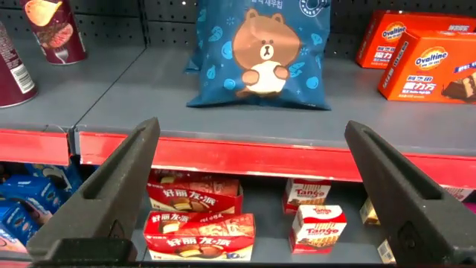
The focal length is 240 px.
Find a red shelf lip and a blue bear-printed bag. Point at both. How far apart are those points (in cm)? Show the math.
Red shelf lip: pixel (37, 147), depth ≈ 29.7 cm
Blue bear-printed bag: pixel (265, 39), depth ≈ 29.8 cm
Gap in the image plane ≈ 31.1 cm
Depth gap = 29.8 - 29.7 = 0.1 cm
Distance = √(gap in the image plane² + depth gap²) = √(31.1² + 0.1²) = 31.1 cm
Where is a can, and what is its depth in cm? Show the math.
Position in the image: (50, 15)
Edge pixels: (35, 36), (74, 20)
Span in the image = √((74 - 35)² + (36 - 20)²) = 42 px
Physical span ≈ 6.8 cm
Distance from the camera = focal length · physical span / span in the image = 240 · 6.8 / 42 = 38.9 cm
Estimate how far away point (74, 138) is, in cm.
30.4
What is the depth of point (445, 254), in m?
0.07
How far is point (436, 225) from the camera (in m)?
0.07
